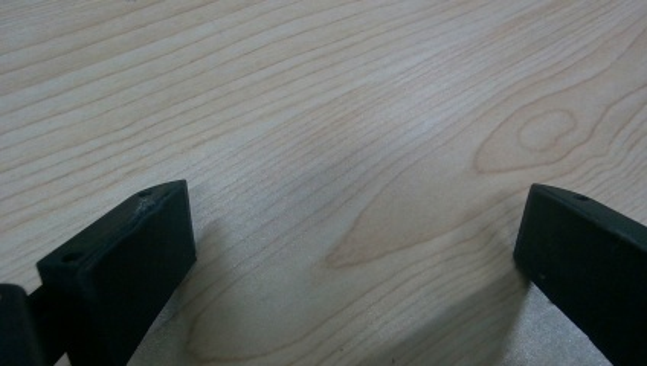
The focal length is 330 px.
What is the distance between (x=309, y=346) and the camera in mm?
86

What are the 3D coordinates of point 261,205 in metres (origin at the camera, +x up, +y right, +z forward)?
(-0.007, -0.019, 0.102)

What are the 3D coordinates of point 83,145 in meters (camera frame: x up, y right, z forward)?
(0.013, -0.081, 0.111)

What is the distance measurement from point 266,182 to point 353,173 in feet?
0.091

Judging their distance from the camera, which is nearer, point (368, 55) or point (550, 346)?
point (550, 346)

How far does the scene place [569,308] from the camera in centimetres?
7.1

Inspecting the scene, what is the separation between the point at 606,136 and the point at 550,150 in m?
0.022

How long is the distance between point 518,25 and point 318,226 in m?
0.119

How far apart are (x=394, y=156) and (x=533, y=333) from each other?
0.205 feet

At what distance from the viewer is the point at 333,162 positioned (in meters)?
0.108

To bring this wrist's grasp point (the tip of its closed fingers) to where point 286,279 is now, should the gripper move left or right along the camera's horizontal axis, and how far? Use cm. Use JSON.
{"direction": "left", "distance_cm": 2.0}

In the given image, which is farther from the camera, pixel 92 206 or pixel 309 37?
pixel 309 37

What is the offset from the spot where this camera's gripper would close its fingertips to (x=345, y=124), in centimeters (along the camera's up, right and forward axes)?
(2.8, -0.2, 0.1)

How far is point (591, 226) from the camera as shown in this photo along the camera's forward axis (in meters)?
0.064

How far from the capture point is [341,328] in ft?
0.288

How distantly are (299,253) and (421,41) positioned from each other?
9.6cm

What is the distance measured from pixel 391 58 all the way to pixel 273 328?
0.103 meters

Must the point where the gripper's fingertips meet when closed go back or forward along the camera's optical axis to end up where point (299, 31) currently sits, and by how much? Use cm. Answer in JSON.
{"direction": "forward", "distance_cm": 2.0}

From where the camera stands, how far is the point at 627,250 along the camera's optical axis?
58 millimetres

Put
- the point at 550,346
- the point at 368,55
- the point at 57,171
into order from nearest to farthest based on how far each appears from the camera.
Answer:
the point at 550,346
the point at 57,171
the point at 368,55

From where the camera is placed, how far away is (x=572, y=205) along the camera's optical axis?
0.069 m

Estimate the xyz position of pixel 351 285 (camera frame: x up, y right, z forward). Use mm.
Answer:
(-29, 8, 92)

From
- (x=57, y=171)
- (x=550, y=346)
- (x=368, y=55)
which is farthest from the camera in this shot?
(x=368, y=55)

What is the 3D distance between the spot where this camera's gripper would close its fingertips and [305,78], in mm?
50

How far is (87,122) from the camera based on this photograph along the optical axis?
114 mm

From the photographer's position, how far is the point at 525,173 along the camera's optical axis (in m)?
0.107

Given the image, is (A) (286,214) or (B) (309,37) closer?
(A) (286,214)
